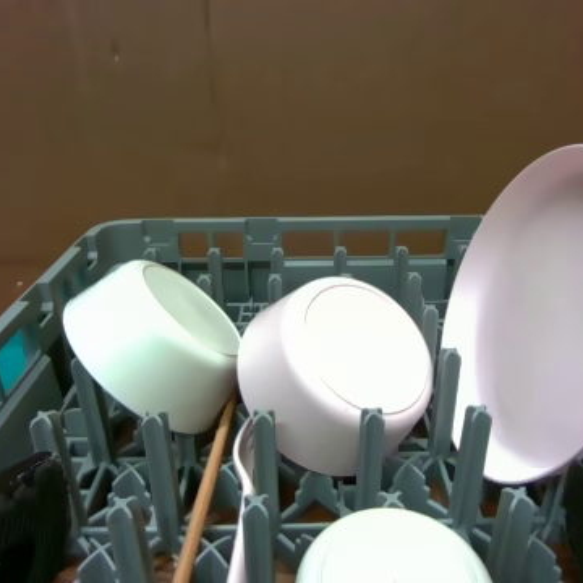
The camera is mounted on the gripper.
Can you estimate how wide the small white cup at [149, 331] actually is? Roughly is fine. Tell me briefly.
Approximately 10 cm.

